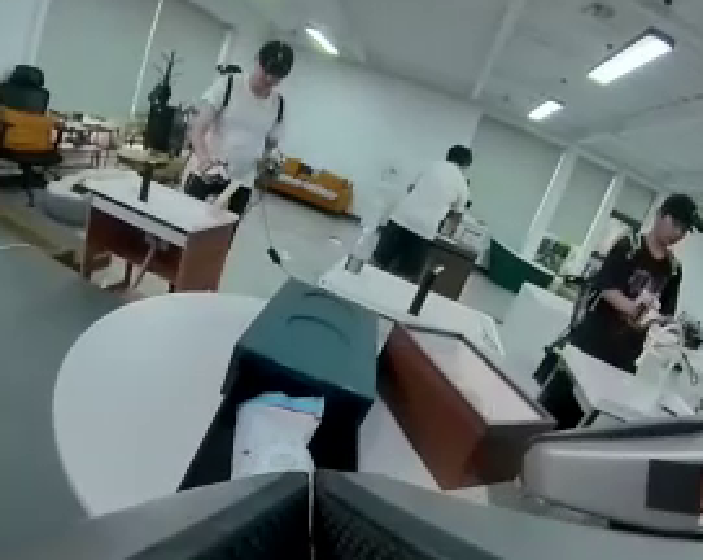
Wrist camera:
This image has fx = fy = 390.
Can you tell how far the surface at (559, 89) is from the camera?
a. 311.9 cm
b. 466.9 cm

b

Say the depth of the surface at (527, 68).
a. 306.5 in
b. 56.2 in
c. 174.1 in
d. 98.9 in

c

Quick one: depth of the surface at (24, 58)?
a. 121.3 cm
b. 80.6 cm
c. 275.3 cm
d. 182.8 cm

c

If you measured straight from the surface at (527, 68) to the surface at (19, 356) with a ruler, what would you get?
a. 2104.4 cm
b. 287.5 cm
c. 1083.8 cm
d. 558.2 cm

d

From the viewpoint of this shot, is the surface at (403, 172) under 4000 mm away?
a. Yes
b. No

b

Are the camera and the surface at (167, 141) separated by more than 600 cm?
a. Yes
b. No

b

